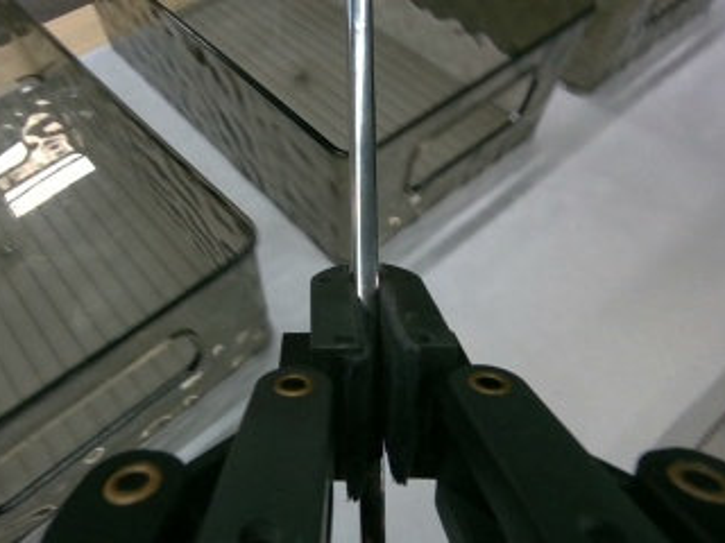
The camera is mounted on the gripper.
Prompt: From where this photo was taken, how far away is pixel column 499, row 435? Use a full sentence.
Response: Seen from the camera, pixel column 499, row 435 lies at a depth of 6.2 centimeters.

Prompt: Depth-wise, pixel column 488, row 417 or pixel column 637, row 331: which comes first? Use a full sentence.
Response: Of pixel column 488, row 417 and pixel column 637, row 331, the lower depth value goes to pixel column 488, row 417.

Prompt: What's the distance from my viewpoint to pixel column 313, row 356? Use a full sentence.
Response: The camera sees pixel column 313, row 356 at a depth of 7.9 centimeters.

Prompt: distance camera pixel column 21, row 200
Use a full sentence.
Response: The estimated depth of pixel column 21, row 200 from the camera is 25.0 centimeters.

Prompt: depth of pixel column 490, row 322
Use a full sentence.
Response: The distance between the lens and pixel column 490, row 322 is 22.7 centimeters.

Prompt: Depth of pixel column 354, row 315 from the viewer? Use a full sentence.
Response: Seen from the camera, pixel column 354, row 315 lies at a depth of 8.8 centimeters.

